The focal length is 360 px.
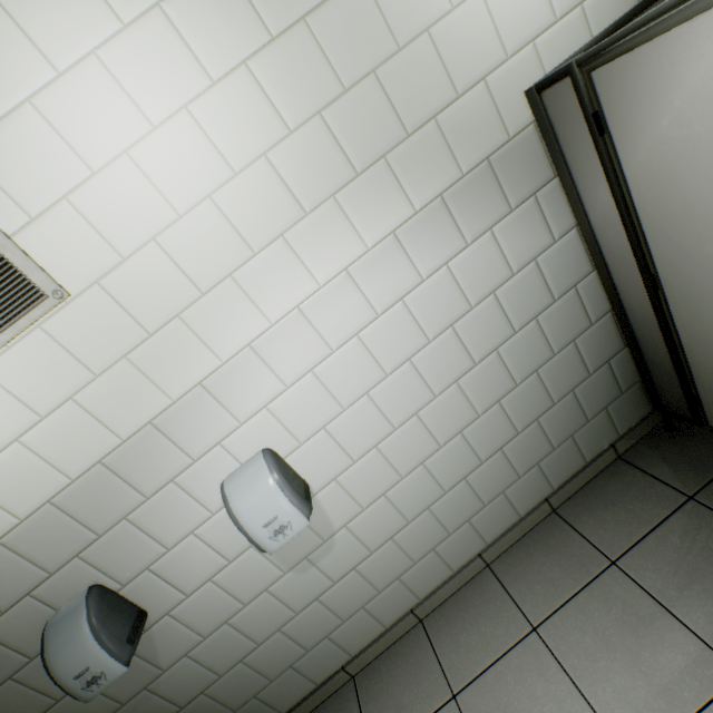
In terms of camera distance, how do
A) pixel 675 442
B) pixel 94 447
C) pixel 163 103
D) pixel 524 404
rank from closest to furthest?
pixel 163 103 → pixel 94 447 → pixel 524 404 → pixel 675 442

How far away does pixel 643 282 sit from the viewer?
4.97ft

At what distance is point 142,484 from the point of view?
1.48 m

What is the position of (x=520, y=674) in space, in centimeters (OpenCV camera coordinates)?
(75, 145, 162)

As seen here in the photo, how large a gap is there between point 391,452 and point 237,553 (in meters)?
0.86

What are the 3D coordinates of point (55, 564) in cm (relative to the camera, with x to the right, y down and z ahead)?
(-125, 86, 148)

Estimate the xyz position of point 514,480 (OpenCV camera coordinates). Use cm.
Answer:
(88, 69, 198)

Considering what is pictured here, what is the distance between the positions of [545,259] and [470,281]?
15.5 inches

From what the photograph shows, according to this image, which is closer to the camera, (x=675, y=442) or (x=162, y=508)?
(x=162, y=508)

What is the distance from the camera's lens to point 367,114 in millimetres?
1330

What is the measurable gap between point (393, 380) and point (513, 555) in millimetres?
1317

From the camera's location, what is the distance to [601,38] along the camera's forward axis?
136cm

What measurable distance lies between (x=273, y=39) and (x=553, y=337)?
1.71m

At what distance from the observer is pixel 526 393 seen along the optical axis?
6.07 feet

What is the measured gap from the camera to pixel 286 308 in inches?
56.8

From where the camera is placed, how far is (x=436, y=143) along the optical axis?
4.65ft

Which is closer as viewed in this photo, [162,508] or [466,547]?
[162,508]

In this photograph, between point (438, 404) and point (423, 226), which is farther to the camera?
point (438, 404)

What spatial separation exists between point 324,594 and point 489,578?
0.93m

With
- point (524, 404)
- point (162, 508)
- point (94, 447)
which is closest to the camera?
point (94, 447)

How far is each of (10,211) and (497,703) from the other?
2.71 meters

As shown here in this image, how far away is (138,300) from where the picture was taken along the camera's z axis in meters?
1.31

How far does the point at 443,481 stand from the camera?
6.12 ft
